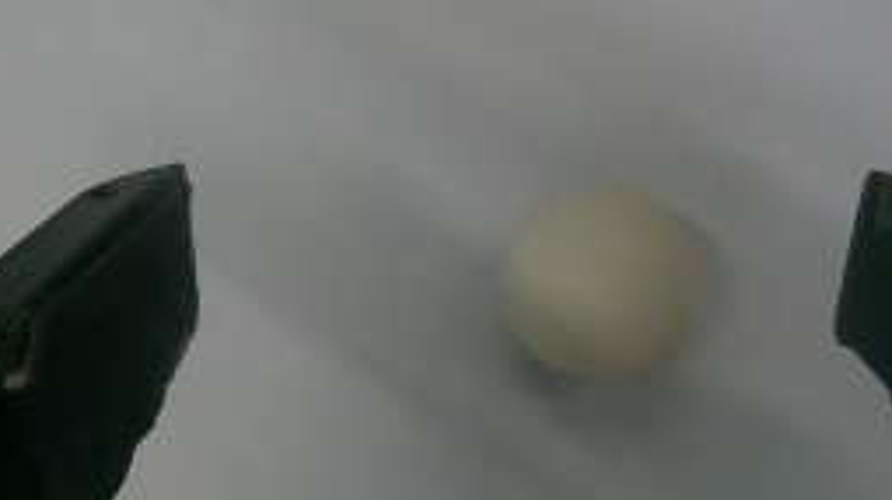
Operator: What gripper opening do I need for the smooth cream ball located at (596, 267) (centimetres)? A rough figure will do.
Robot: The physical width of the smooth cream ball located at (596, 267) comes out to 4 cm.
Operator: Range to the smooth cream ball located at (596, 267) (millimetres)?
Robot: The depth of the smooth cream ball located at (596, 267) is 141 mm.
